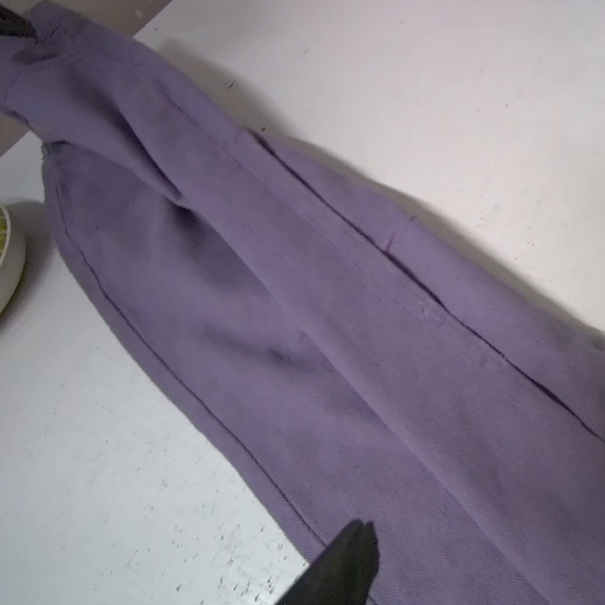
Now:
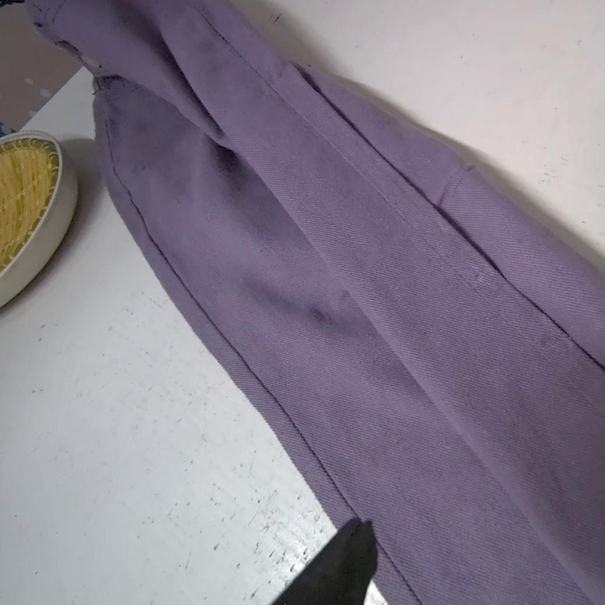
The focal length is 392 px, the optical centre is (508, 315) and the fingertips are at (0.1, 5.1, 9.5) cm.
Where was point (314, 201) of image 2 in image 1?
[271, 252]
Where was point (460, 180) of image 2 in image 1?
[405, 228]
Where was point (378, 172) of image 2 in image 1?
[330, 224]
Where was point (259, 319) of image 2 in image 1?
[219, 365]
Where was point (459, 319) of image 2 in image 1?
[408, 349]
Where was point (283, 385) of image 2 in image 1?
[244, 425]
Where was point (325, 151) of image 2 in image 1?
[281, 207]
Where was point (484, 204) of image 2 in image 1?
[427, 248]
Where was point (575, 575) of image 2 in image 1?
[517, 564]
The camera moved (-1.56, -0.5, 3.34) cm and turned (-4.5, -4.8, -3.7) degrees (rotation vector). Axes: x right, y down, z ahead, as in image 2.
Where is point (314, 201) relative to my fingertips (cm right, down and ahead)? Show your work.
In image 1: (271, 252)
Lens distortion: small
With the camera's turn undone = (271, 252) rotated by (4.5, 4.8, 3.7) degrees = (316, 210)
Shift in y = 210 - 201 = 9 px, too small to triangulate
Depth by eye ≈ 25.4 cm
Right of the camera ≈ -12.6 cm
Down from the camera ≈ -6.9 cm
Offset = (right, down, depth) - fingertips = (-12.6, -6.9, 25.4) - (0.1, 5.1, 9.5) = (-12.7, -12.0, 15.9) cm
Between the fingers? no
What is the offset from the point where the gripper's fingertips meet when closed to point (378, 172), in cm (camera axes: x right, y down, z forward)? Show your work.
In image 1: (330, 224)
Lens distortion: small, but non-square pixels can throw off triangulation
Depth by eye ≈ 25.0 cm
Right of the camera ≈ -8.3 cm
Down from the camera ≈ -8.5 cm
Offset = (right, down, depth) - fingertips = (-8.3, -8.5, 25.0) - (0.1, 5.1, 9.5) = (-8.4, -13.6, 15.5) cm
Between the fingers? no
